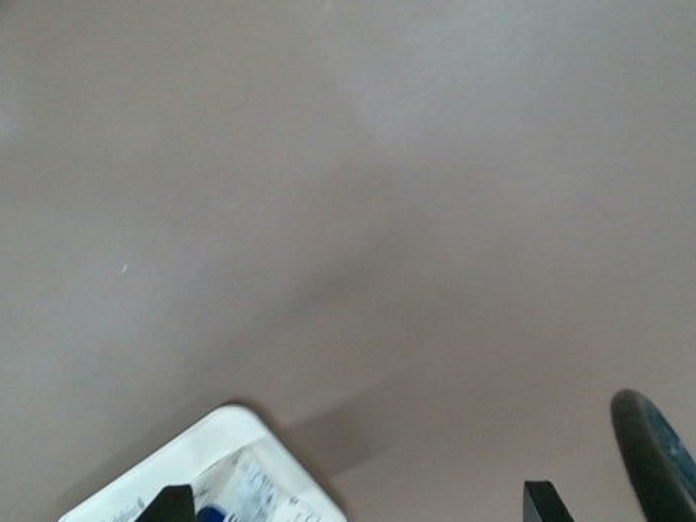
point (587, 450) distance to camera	0.590 m
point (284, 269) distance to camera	0.580 m
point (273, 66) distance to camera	0.531 m
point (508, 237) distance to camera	0.542 m
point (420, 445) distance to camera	0.613 m
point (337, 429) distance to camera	0.621 m
